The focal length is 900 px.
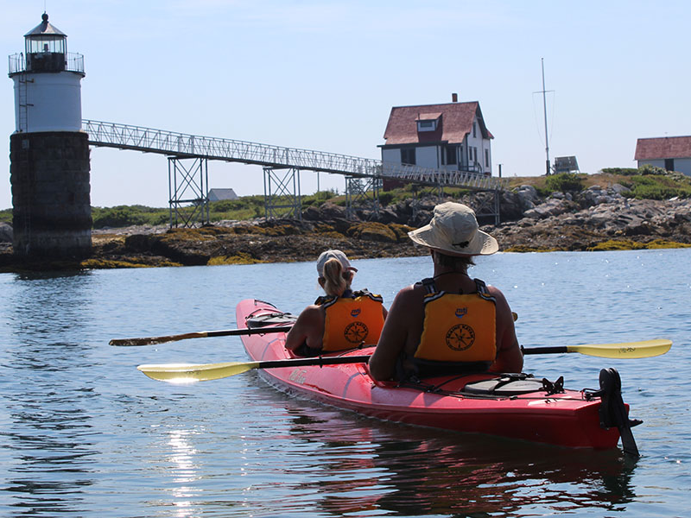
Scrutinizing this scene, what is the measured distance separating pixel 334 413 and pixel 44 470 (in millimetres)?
2859

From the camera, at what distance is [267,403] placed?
1010 centimetres

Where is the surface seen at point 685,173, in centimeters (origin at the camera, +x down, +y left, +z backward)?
(-735, -2907, -7589)

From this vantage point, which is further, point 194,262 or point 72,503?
point 194,262

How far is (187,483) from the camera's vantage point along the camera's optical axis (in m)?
6.67

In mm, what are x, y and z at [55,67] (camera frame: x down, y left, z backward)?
(-8890, 13458, -41991)

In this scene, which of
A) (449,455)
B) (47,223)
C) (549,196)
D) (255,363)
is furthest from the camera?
(549,196)

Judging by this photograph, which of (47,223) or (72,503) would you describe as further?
(47,223)

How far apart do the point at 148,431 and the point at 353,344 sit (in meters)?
2.21

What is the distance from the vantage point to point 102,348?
15159mm

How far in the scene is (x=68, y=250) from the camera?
4163 cm

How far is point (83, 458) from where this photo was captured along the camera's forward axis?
758cm

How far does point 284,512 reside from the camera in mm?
5844

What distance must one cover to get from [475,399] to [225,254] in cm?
3696

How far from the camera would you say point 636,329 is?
1496cm

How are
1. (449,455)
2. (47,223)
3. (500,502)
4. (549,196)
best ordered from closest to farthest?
(500,502) < (449,455) < (47,223) < (549,196)

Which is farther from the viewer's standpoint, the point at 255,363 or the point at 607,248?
the point at 607,248

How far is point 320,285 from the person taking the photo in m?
9.40

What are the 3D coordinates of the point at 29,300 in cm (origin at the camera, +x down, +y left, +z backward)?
(117, 879, -2521)

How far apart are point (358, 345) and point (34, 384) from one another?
484 centimetres

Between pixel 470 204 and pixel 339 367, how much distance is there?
161ft

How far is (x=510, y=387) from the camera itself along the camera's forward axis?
686 cm

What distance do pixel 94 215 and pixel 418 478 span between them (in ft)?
224
